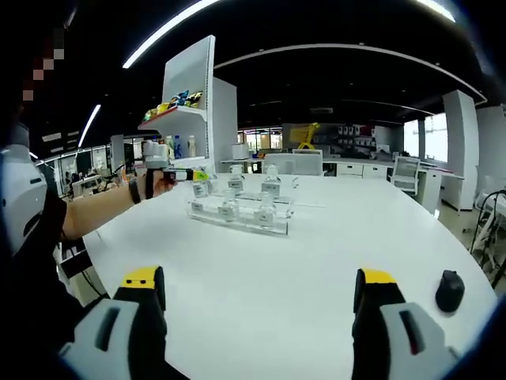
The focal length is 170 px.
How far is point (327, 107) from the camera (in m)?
4.58
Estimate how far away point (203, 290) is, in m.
0.22
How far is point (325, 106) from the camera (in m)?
4.61
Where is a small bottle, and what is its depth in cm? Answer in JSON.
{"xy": [229, 210], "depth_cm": 45.2}
